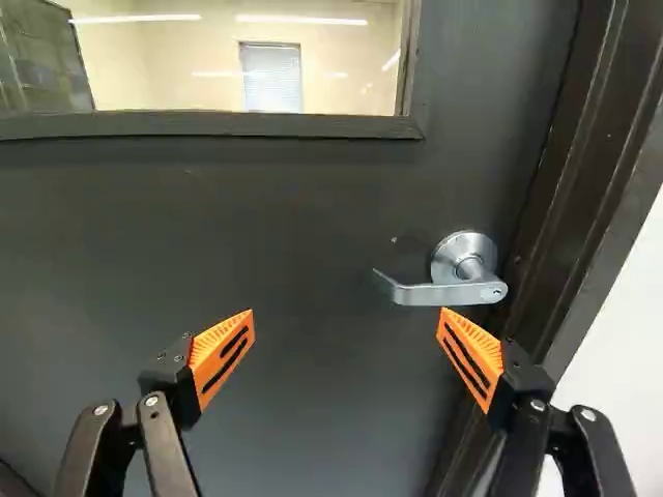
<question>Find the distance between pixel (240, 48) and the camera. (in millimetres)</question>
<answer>Its depth is about 244 mm.</answer>
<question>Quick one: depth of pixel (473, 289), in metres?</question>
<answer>The depth is 0.259 m.</answer>
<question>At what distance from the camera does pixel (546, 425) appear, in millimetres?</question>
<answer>Roughly 94 mm from the viewpoint.</answer>
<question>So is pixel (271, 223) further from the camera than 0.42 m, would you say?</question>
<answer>no</answer>
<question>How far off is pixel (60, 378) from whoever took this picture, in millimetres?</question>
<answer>361 mm from the camera.</answer>
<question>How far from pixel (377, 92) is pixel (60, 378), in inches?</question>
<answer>Somewhere around 23.3 in.</answer>
